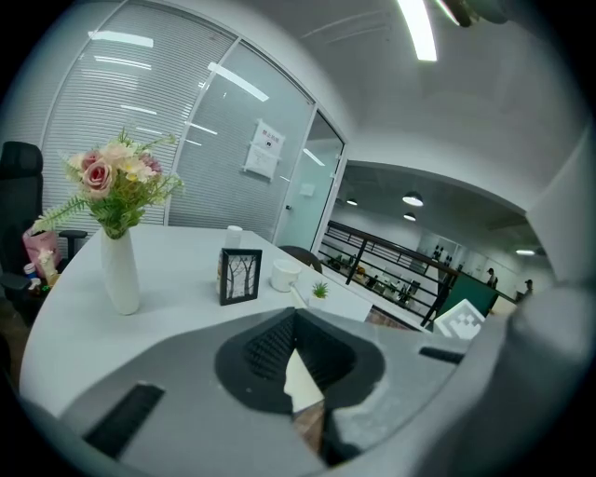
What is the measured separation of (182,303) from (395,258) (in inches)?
220.18

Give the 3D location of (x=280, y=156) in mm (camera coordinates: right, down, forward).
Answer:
(-163, -823, 1283)

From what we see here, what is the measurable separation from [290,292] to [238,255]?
24.0 cm

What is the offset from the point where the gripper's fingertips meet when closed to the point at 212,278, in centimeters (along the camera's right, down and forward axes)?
(-28.5, 7.8, 30.1)

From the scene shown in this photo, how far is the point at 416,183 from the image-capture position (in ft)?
10.45

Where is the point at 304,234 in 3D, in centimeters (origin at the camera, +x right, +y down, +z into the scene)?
(13.7, -6.6, 242.4)

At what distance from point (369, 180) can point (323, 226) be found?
3.65 metres

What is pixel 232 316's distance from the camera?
0.991 feet

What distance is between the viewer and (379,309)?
1.72 metres

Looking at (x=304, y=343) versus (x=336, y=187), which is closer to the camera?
(x=304, y=343)

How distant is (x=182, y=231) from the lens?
0.67m

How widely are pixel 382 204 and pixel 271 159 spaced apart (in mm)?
5183

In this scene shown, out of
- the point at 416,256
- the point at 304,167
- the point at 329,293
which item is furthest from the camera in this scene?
the point at 304,167

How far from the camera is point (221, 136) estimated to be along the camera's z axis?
83.9 cm

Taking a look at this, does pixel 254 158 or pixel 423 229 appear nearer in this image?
pixel 254 158

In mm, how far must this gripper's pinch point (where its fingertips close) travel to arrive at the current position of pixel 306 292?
433

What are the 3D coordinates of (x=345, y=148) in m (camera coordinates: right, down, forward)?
(0.796, -1.462, 1.992)

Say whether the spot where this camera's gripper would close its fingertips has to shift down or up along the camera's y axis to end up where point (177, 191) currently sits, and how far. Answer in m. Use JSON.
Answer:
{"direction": "up", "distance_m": 0.381}

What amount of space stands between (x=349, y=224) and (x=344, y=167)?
401.8 cm

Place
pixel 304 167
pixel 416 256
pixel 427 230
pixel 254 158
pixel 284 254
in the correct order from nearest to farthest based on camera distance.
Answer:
1. pixel 284 254
2. pixel 254 158
3. pixel 416 256
4. pixel 304 167
5. pixel 427 230

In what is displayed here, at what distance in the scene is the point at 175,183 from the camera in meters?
0.17

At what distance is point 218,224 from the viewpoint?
1110mm

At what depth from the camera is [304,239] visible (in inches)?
95.48

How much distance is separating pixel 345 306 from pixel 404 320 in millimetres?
1865

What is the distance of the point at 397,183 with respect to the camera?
3805 millimetres

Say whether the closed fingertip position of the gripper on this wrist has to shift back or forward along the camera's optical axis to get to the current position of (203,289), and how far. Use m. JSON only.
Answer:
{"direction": "forward", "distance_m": 0.239}
